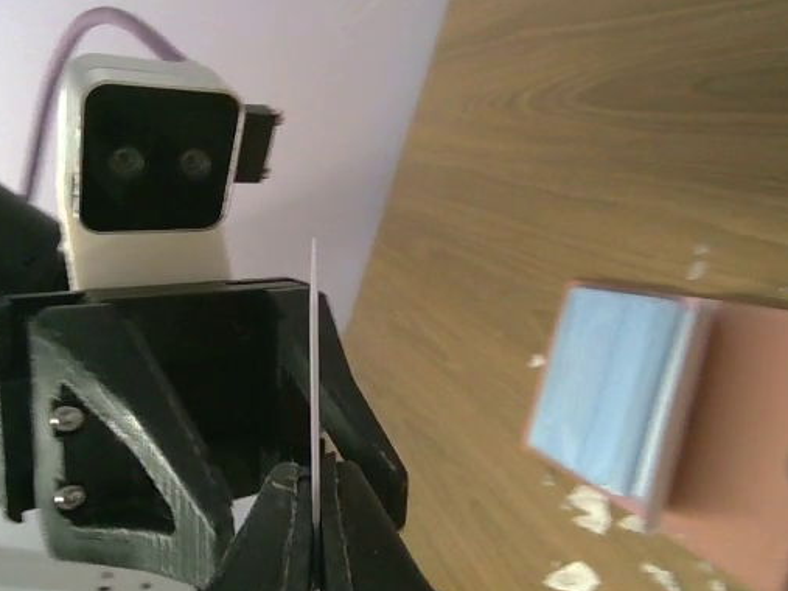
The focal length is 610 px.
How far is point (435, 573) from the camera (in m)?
0.43
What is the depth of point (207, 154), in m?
0.17
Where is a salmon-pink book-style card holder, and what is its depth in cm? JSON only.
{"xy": [673, 402], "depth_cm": 26.7}
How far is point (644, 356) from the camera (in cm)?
29.0
